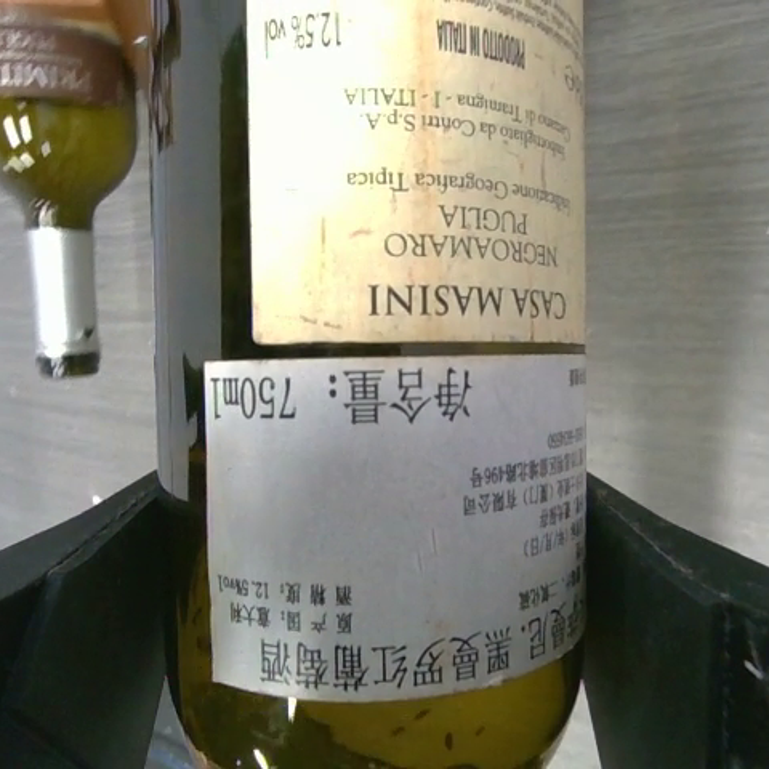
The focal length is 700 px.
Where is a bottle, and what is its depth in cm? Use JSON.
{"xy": [367, 207], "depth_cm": 8.6}
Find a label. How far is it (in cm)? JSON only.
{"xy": [396, 468], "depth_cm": 8.7}
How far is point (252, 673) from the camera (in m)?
0.089
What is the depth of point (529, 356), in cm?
9.4
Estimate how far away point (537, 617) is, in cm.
9.6
